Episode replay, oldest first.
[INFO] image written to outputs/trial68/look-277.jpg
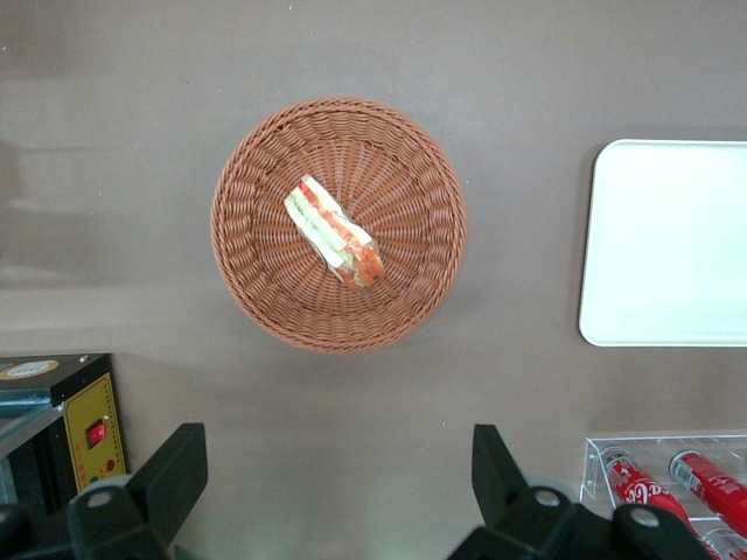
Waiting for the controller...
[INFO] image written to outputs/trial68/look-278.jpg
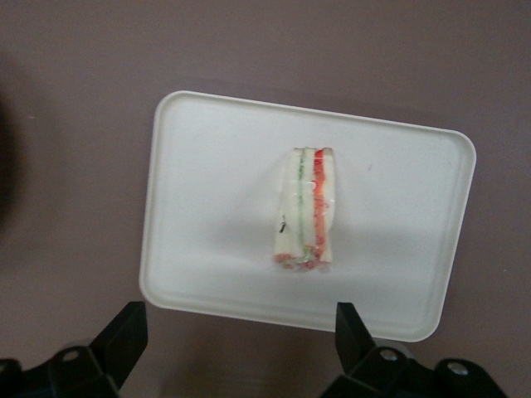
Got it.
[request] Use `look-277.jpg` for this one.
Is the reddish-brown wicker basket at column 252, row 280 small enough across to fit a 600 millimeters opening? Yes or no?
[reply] yes
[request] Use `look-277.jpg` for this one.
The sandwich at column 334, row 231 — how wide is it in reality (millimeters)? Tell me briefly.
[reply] 46 millimeters
